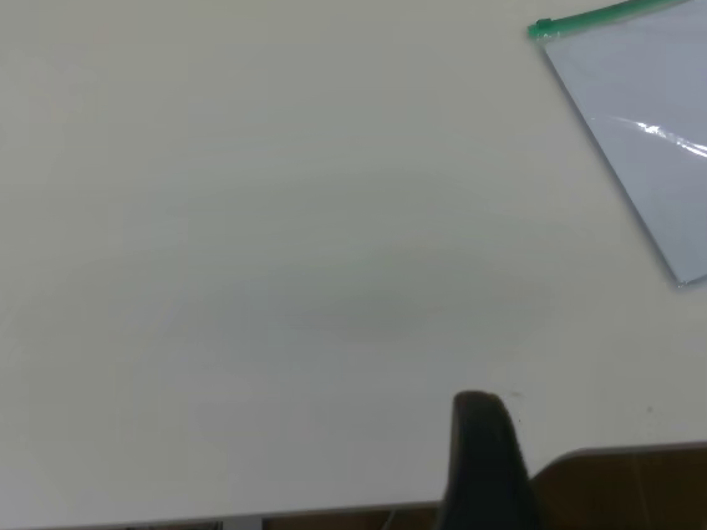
[request] At which pixel can you see the bag, and how far away, in inches? (Use "skip" if it's out of view.)
[reply] <665, 137>, 21.5 inches
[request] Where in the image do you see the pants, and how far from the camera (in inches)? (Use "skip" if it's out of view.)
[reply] skip
[request] What's the depth of the surface at <418, 412> in this frame? Reply in plain English.
[reply] Close to 18.4 inches.
